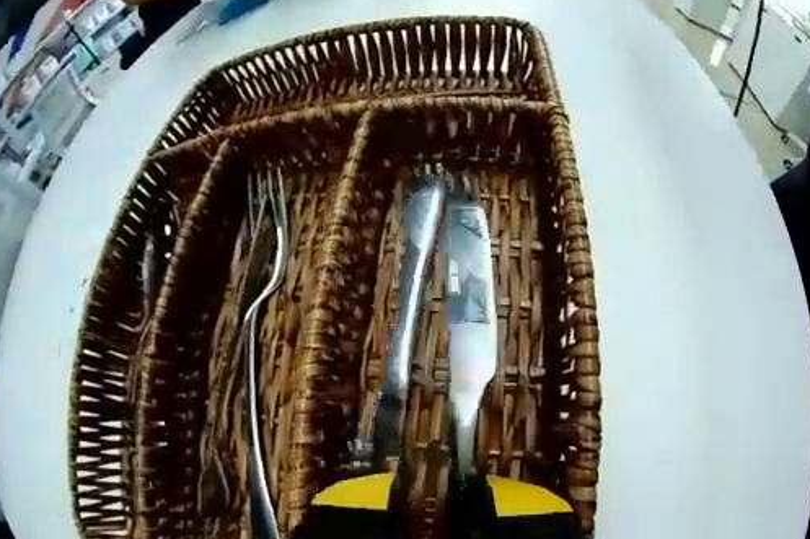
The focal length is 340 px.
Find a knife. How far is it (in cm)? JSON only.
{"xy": [466, 238], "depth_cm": 15.1}
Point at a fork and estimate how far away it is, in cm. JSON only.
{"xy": [271, 189], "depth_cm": 16.4}
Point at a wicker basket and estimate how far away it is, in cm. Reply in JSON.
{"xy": [445, 54], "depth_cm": 18.4}
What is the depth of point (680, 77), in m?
0.21
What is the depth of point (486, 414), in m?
0.13
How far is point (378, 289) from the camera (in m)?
0.15
